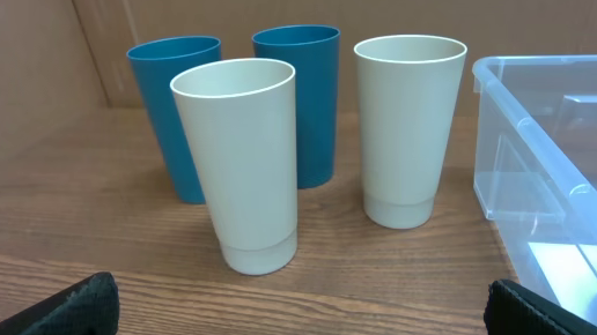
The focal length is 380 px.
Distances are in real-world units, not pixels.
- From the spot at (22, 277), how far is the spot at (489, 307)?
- 39.9 cm
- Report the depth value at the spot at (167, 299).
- 31.3 cm
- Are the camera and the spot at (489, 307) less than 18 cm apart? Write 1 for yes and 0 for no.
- 1
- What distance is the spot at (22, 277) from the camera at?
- 34.8 cm
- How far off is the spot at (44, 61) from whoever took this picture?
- 61.1 cm
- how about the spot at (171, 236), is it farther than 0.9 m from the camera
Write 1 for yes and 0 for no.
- 0
